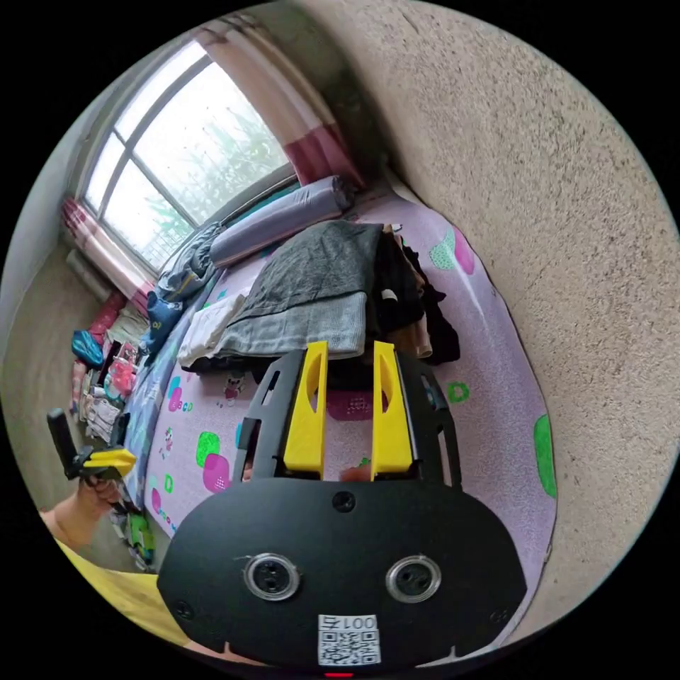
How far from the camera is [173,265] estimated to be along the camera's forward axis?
1086 mm

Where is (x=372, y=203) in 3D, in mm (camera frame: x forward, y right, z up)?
(845, 148, 711)

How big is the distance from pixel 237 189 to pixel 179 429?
66.95 inches

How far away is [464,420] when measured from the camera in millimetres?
291

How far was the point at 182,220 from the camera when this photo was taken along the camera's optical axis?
129.6 cm

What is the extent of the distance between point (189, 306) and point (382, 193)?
53.55 inches

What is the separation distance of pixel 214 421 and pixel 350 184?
1265 millimetres

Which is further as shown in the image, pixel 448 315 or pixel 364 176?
pixel 364 176

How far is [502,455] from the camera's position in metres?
0.233

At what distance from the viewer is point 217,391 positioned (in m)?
0.589

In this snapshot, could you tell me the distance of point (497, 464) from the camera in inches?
9.04

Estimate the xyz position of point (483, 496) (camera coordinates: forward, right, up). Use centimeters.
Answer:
(21.3, 22.4, -23.9)

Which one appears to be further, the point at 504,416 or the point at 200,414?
the point at 200,414

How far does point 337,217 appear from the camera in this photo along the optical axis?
0.879m

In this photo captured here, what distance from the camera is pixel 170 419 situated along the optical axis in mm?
643

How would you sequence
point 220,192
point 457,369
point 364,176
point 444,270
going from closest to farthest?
1. point 457,369
2. point 444,270
3. point 364,176
4. point 220,192

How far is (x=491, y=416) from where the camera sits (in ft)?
0.893

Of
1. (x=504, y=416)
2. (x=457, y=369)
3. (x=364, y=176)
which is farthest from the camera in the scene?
(x=364, y=176)

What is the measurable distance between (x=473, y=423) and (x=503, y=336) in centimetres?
18.4

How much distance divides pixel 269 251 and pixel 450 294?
0.973m

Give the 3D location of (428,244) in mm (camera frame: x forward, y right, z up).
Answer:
(545, 268, 319)

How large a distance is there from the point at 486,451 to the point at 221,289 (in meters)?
1.362

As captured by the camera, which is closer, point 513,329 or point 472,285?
point 513,329
